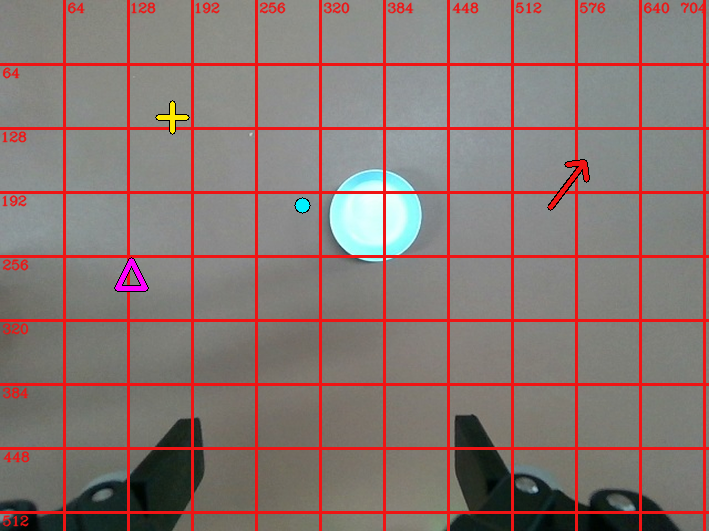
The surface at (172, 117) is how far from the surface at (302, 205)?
21.4 cm.
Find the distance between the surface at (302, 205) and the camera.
60.5 cm.
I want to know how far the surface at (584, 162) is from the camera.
59.2 cm.
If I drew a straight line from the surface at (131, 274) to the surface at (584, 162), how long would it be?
66.7 cm.
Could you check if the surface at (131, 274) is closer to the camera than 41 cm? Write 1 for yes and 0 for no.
0
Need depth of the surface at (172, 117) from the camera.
58.5 cm.
